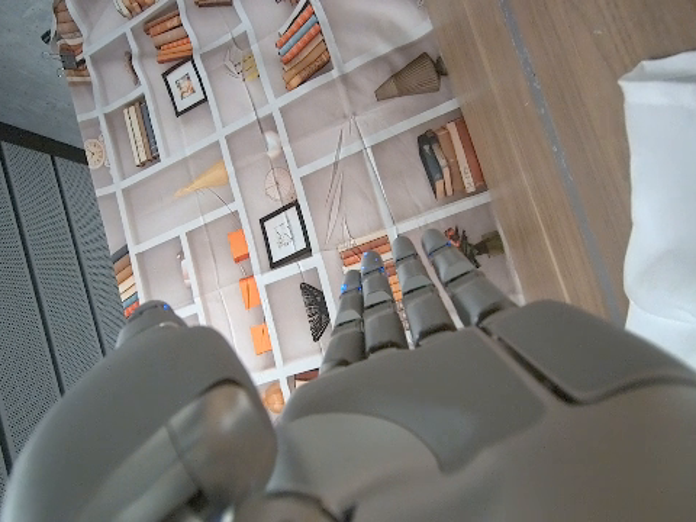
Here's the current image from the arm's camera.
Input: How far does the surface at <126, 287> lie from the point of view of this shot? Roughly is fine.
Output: Approx. 0.76 meters.
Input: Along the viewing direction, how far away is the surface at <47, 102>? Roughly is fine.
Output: Approx. 1.25 meters.
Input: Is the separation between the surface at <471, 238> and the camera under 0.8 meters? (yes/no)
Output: Yes.
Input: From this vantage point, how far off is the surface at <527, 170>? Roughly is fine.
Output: Approx. 0.41 meters.
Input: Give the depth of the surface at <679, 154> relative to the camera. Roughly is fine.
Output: Approx. 0.19 meters.
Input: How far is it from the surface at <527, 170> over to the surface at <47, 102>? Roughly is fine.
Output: Approx. 1.71 meters.
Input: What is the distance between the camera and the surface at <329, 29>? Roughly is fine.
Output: Approx. 0.67 meters.
